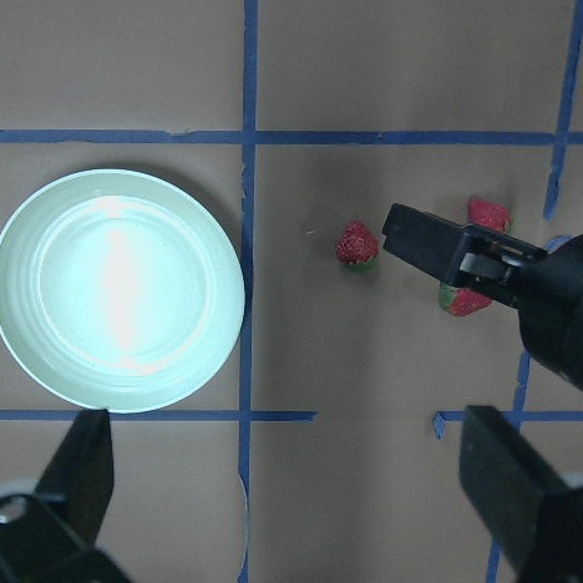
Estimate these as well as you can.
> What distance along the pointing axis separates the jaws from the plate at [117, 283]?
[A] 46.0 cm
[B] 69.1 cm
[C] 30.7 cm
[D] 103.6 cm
C
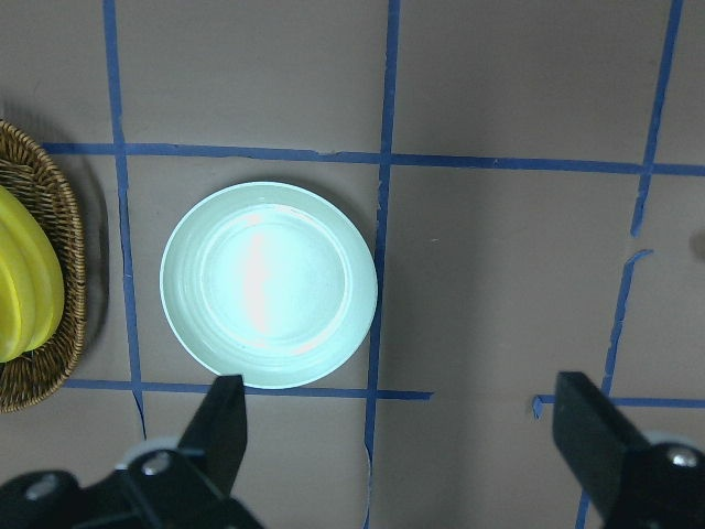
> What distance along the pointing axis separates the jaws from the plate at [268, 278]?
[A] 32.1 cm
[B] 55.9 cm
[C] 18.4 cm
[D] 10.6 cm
A
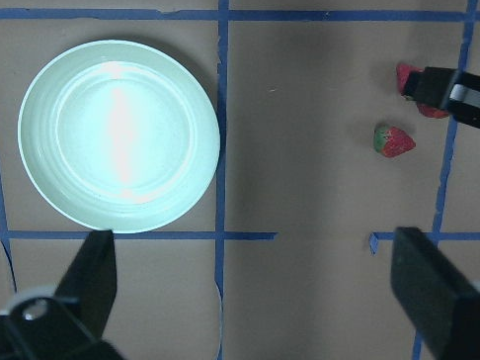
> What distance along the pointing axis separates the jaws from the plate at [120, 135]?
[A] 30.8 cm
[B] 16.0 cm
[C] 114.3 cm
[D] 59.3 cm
A
